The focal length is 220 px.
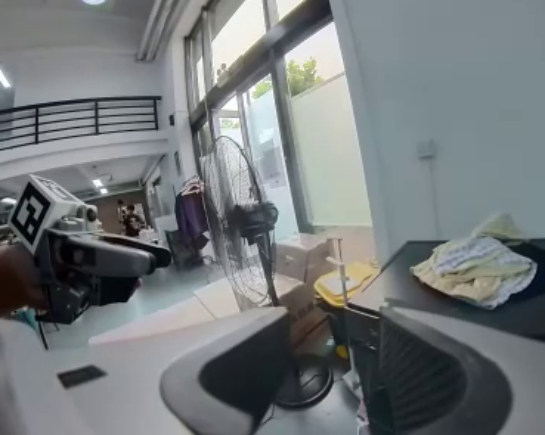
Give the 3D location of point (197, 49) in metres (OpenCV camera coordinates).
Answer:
(-1.549, -2.998, 3.541)

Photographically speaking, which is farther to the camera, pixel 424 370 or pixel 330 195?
pixel 330 195

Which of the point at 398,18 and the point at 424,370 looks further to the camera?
the point at 398,18

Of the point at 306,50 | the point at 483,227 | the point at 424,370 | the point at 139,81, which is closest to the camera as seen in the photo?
the point at 424,370

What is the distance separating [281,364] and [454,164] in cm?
110.7

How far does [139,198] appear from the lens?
5.45 meters

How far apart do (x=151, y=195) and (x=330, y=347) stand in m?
5.03

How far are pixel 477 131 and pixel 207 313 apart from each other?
2.76 metres

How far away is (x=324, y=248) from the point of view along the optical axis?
1.64 metres

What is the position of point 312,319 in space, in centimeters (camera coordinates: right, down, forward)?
(26.9, 76.6, 158.9)

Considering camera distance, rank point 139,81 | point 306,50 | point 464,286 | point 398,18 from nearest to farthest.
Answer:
point 464,286 < point 398,18 < point 306,50 < point 139,81

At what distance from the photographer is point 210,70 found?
3156 millimetres

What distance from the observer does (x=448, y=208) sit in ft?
2.79

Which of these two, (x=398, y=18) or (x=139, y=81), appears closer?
(x=398, y=18)

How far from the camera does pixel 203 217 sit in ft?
11.57

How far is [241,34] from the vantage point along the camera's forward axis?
2.35 meters

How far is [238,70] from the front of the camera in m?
2.35

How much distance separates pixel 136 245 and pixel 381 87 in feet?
4.05

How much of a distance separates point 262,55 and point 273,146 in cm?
97.2

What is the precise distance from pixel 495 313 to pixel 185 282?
3.84m

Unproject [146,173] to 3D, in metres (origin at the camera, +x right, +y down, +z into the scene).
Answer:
(-3.157, -1.035, 5.437)

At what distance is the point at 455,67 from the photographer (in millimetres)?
638

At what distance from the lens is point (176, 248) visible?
445.0 centimetres
